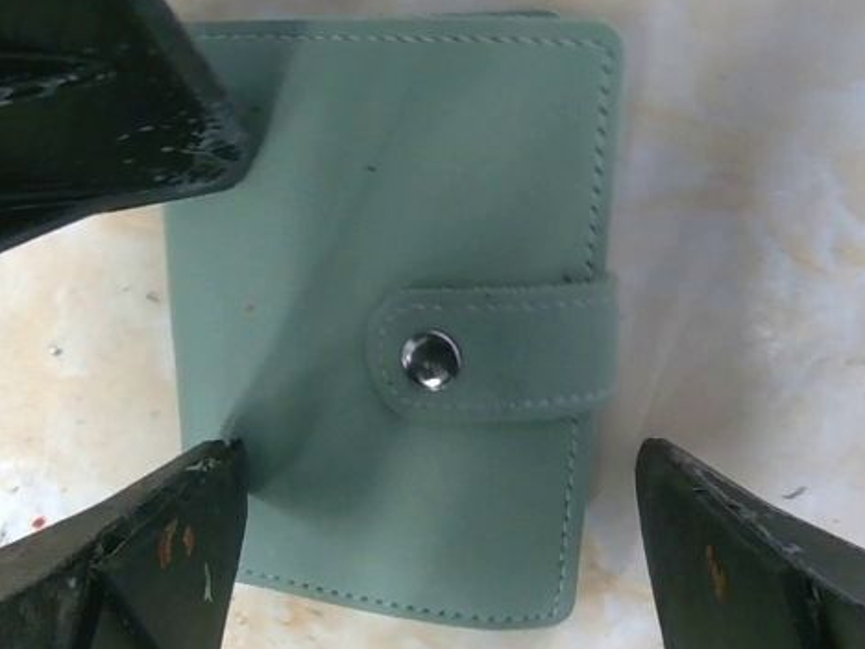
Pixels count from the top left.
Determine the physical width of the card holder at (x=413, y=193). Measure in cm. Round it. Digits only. 8
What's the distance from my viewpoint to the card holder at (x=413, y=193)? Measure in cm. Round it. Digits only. 13
